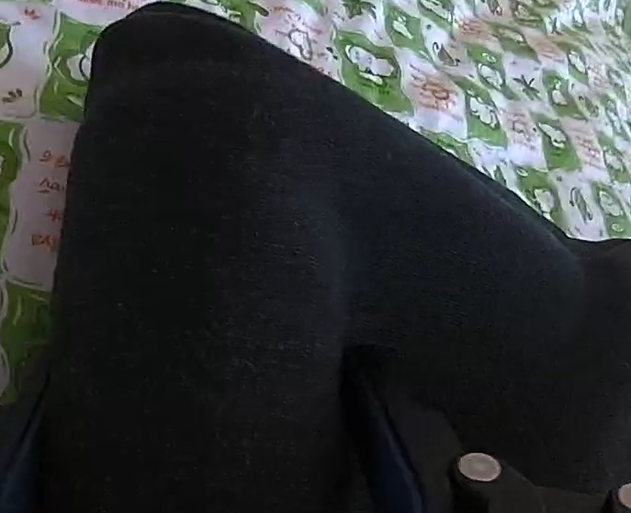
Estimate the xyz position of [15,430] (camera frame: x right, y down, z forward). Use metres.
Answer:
(-0.046, 0.029, 0.077)

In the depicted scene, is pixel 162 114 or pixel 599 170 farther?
pixel 599 170

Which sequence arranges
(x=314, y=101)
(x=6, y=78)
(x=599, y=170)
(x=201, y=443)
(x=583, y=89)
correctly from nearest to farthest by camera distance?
1. (x=201, y=443)
2. (x=314, y=101)
3. (x=6, y=78)
4. (x=599, y=170)
5. (x=583, y=89)

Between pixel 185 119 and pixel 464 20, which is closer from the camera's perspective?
pixel 185 119

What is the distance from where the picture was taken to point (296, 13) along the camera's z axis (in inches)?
8.87

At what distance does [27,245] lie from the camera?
123 millimetres

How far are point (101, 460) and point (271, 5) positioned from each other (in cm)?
19.6

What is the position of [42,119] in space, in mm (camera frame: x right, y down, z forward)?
(-75, -38, 140)

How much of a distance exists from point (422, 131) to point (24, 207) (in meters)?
0.179

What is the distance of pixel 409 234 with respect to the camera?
11.8 centimetres

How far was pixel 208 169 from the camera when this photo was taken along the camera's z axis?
9.3 cm

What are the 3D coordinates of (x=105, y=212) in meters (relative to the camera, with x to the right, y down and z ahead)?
(-0.036, -0.007, 0.093)

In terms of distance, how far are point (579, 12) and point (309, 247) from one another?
1.830ft

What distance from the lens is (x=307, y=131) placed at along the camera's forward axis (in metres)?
0.107

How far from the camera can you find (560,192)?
311 mm

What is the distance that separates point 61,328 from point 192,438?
3.0 cm

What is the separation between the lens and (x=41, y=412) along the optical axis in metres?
0.083

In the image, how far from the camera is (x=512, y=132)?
0.308 meters

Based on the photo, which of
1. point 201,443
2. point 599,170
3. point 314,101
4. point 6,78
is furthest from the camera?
point 599,170

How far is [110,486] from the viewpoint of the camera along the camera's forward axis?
75 millimetres

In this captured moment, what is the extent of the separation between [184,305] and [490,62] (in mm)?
322

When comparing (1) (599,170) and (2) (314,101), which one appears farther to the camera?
(1) (599,170)

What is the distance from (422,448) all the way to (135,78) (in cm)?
8.5
